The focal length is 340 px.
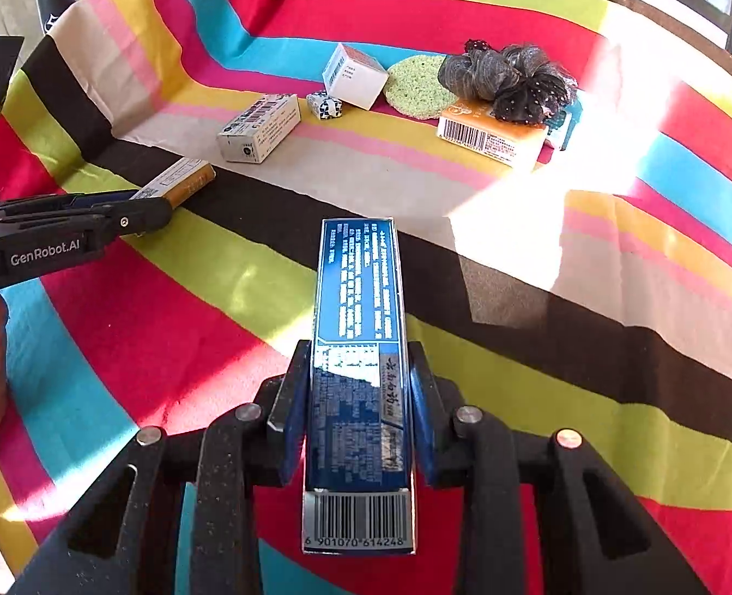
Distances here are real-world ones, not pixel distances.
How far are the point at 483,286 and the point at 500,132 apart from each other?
0.126 m

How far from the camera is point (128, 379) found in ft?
0.408

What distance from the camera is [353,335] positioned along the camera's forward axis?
0.112 meters

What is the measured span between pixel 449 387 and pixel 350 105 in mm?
264

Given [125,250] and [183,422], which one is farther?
[125,250]

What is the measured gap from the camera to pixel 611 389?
0.120 meters

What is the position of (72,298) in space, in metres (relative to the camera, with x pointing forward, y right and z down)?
(0.148, -0.179, 0.006)

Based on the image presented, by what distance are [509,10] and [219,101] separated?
0.314m

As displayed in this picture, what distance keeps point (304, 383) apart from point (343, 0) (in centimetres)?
41.1

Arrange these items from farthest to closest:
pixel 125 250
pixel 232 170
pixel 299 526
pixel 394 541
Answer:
pixel 232 170 > pixel 125 250 > pixel 299 526 > pixel 394 541

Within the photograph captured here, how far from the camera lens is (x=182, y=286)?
155 mm

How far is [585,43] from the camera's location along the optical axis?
0.194 metres

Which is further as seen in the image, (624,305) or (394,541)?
(624,305)

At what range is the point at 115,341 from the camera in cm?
13.5

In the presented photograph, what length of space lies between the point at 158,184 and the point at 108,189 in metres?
0.085

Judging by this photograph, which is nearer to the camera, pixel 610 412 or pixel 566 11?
pixel 610 412

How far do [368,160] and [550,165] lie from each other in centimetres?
14.3

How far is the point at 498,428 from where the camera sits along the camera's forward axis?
7.5 cm

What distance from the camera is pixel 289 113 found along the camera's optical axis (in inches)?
9.19

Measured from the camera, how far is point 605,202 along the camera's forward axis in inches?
7.72

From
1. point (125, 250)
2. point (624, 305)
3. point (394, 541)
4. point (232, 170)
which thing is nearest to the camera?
point (394, 541)

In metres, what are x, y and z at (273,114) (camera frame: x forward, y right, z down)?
(0.219, -0.070, -0.136)

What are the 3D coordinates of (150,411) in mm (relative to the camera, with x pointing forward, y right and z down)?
(117, -92, 51)
